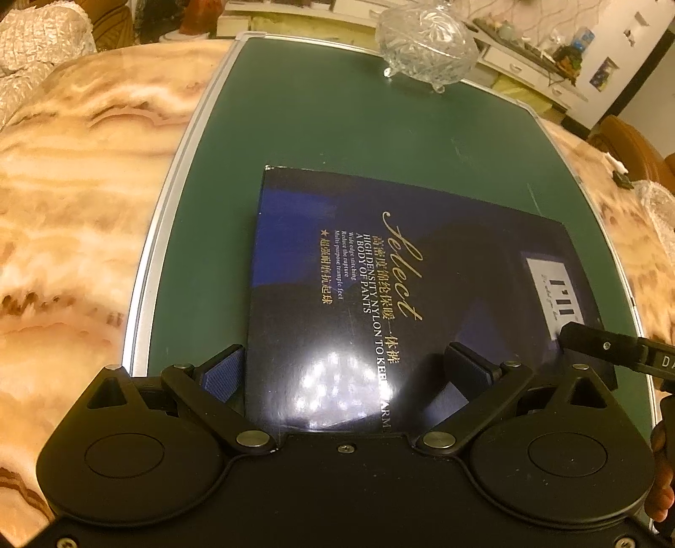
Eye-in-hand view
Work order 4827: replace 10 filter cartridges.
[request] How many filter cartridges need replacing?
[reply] The work order calls for 10 filter cartridges.
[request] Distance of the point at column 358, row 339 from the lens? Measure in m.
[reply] 0.142 m.
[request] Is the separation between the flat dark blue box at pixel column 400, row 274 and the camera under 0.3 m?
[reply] Yes.
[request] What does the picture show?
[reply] A black gripper is positioned over a flat, dark blue package lying on a green board, with a clear glass dish behind it on a marbled table.
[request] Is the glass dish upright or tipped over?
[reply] Upright.
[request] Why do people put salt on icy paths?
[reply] Salt lowers the freezing point of water, which helps the ice melt.
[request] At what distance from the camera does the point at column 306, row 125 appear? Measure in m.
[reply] 0.294 m.
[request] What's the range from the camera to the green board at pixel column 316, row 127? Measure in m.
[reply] 0.297 m.
